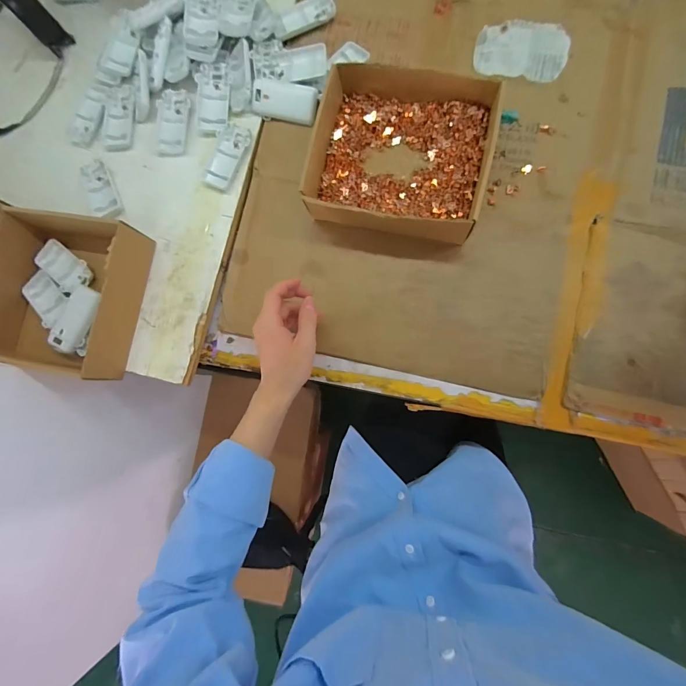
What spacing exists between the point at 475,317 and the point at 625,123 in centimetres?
29.0

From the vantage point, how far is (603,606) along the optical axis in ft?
3.233

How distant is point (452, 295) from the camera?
18.15 inches

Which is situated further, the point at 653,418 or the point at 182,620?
the point at 653,418

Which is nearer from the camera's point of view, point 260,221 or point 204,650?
point 204,650

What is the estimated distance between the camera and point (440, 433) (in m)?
0.613

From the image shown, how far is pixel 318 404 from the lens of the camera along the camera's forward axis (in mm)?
881

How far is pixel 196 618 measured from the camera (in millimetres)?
300

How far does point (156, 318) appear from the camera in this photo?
497mm

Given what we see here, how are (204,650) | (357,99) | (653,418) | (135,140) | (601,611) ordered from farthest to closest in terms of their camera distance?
(601,611) > (135,140) > (357,99) > (653,418) > (204,650)

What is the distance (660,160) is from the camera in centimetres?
42.4

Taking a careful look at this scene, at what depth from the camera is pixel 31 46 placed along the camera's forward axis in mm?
571

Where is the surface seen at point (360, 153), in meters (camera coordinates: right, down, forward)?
(0.024, -0.255, 0.481)

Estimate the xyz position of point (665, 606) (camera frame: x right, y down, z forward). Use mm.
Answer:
(803, 654, 891)

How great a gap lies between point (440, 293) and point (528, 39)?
1.146 ft

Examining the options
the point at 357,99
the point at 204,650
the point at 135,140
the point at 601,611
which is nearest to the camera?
the point at 204,650

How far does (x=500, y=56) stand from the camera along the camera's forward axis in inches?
18.51

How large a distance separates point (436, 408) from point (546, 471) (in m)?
0.919

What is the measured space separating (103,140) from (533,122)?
60.8 centimetres

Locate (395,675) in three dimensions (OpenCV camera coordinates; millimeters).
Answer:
(39, 249, 268)

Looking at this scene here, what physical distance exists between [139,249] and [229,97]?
0.253 metres

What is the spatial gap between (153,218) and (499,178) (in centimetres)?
47.4

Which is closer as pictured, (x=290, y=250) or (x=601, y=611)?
(x=290, y=250)
